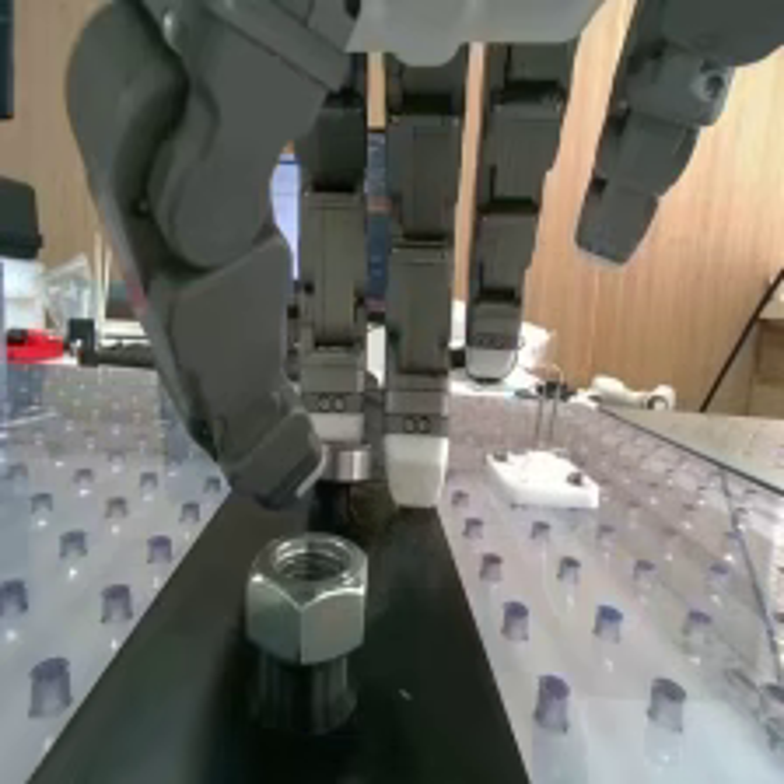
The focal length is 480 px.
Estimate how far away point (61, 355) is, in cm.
90.2
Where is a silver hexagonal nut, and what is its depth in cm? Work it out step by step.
Pixel: (306, 593)
Endpoints: (246, 598), (365, 598)
Apparent size = 365 − 246 = 119 px
Physical size ≈ 1.8 cm
Depth = focal length × physical size ÷ apparent size = 480 × 1.8 ÷ 119 = 7.3 cm
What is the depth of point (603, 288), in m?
2.642
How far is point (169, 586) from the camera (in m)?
0.103
